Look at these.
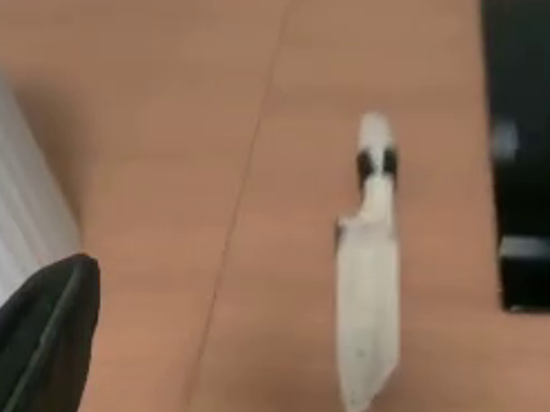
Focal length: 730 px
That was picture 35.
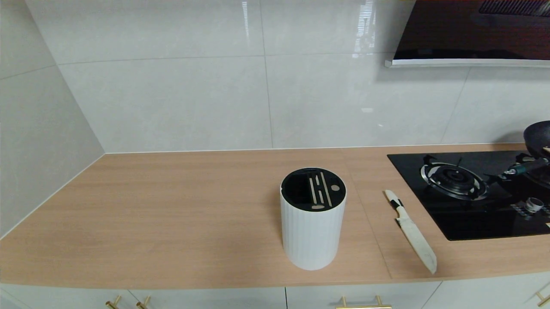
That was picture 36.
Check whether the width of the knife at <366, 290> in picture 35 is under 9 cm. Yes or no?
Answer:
Yes
